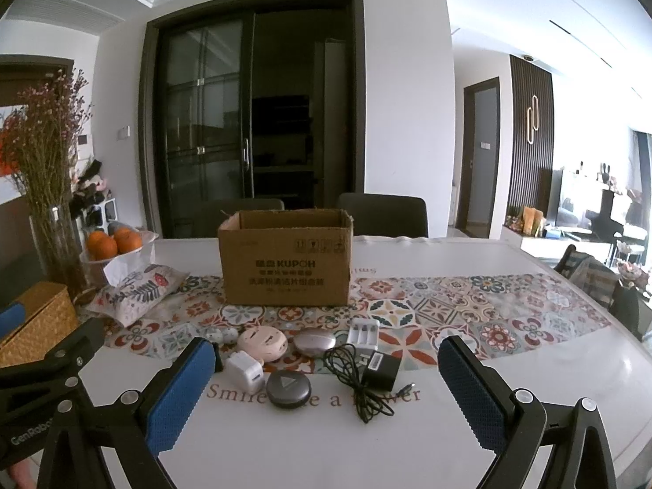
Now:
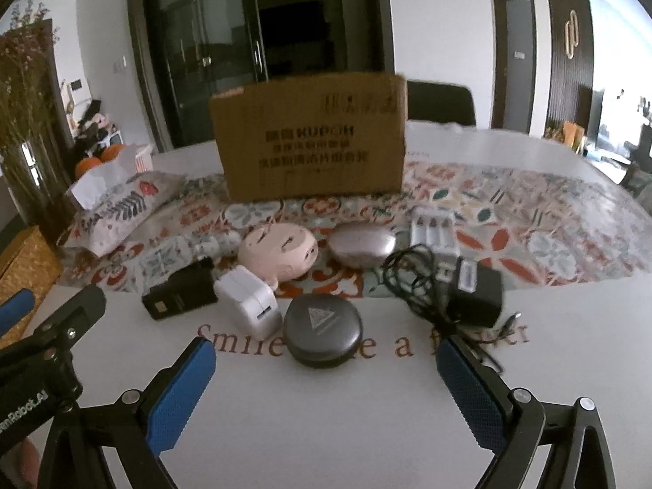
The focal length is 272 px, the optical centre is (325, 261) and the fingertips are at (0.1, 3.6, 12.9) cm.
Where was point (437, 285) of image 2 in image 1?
[358, 367]
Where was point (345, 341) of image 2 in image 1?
[301, 394]
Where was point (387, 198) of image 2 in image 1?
[336, 310]
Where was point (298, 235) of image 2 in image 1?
[275, 335]
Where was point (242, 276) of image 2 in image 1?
[243, 357]
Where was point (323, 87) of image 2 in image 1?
[296, 233]
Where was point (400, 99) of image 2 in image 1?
[347, 243]
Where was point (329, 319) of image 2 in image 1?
[292, 382]
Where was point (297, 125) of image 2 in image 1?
[277, 258]
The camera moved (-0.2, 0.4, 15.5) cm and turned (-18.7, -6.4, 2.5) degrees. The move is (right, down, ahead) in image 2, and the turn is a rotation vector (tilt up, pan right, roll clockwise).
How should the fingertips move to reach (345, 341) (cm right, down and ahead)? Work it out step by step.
Match in image 1: (301, 394)
Lens distortion: too large to triangulate
Depth ≈ 16.3 cm
Right of the camera ≈ 1.2 cm
Down from the camera ≈ 5.0 cm
From the fingertips = (right, down, depth) - fingertips = (1.2, 5.0, 16.3) - (0.1, 3.6, 12.9) = (1.1, 1.4, 3.4) cm
If I closed now, would that point be between the fingertips? no
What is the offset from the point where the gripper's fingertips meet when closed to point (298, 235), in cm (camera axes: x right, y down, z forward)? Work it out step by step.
Match in image 1: (275, 335)
Lens distortion: too large to triangulate
Depth ≈ 23.2 cm
Right of the camera = (x - centre x) * depth / focal length = (298 - 325) * 23.2 / 272 = -2.3 cm
Down from the camera = (y - centre y) * depth / focal length = (235 - 261) * 23.2 / 272 = -2.2 cm
From the fingertips = (right, down, depth) - fingertips = (-2.3, -2.2, 23.2) - (0.1, 3.6, 12.9) = (-2.4, -5.8, 10.3) cm
If I closed now, would that point be between the fingertips? no
